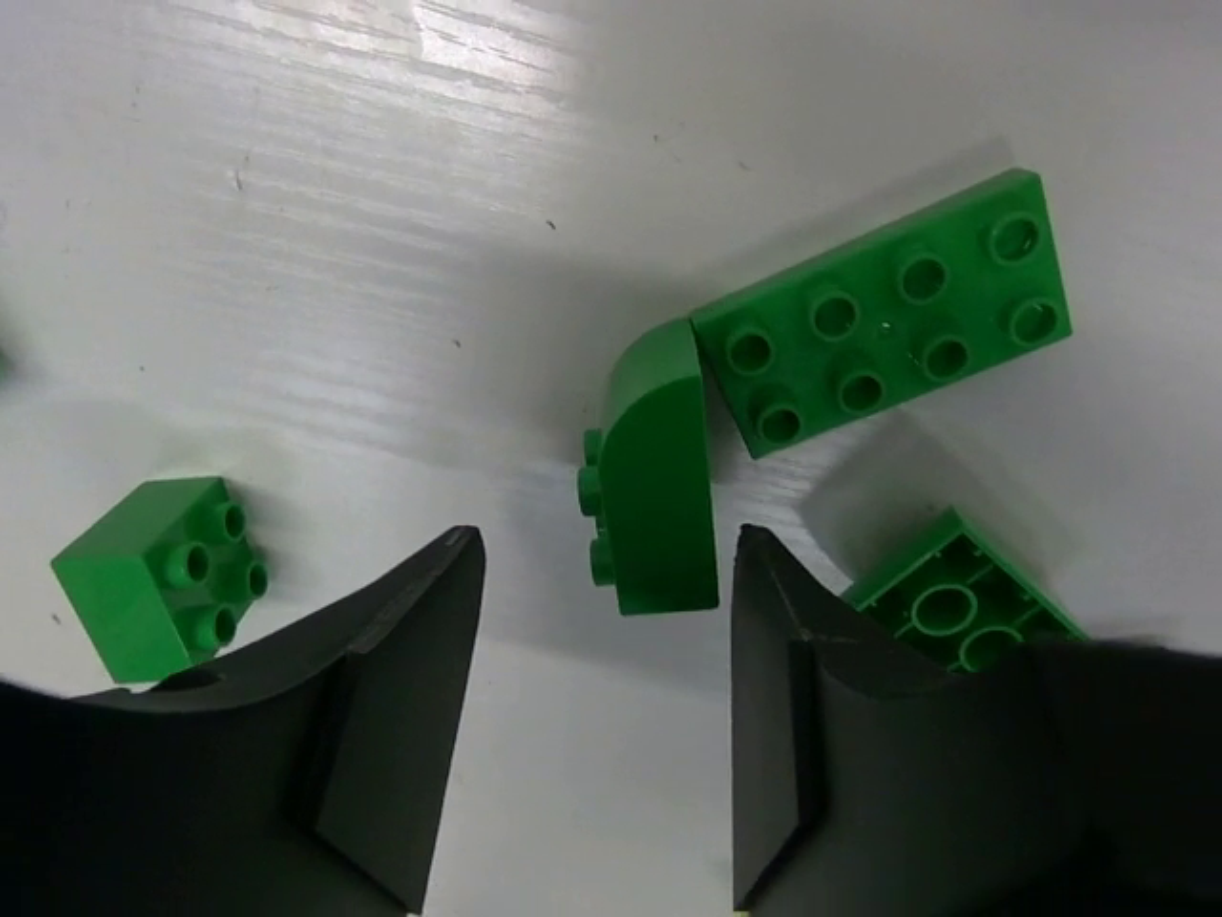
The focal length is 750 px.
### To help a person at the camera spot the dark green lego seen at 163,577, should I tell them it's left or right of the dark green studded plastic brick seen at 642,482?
Left.

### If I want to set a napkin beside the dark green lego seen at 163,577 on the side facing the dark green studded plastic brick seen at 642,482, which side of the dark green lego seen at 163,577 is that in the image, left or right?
Right.

